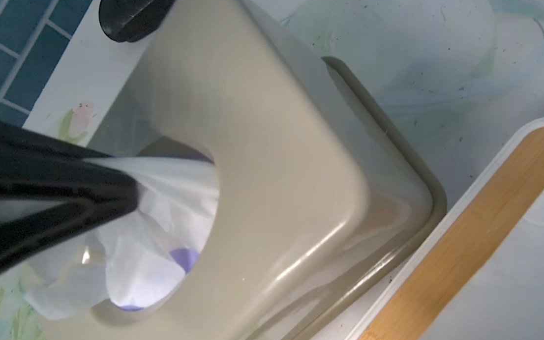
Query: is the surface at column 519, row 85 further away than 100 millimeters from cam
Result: Yes.
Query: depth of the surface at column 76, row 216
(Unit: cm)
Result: 11.2 centimeters.
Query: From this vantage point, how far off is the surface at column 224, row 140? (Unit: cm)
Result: 13.2 centimeters.
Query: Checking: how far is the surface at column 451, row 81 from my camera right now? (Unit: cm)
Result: 23.9 centimeters.
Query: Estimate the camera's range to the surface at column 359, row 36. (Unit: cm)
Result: 30.2 centimeters.
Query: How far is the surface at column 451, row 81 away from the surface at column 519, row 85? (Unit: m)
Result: 0.047 meters.
